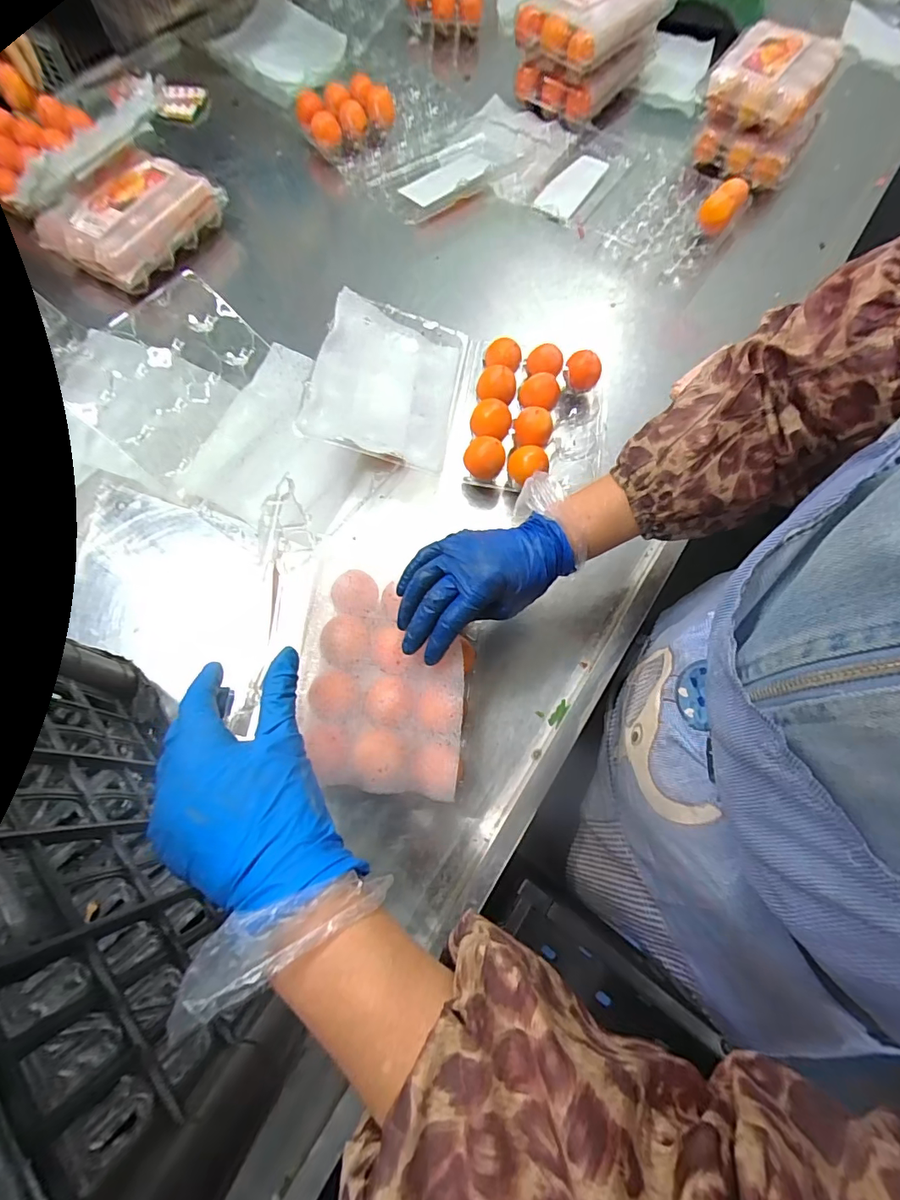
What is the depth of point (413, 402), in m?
0.47
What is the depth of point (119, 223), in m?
0.53
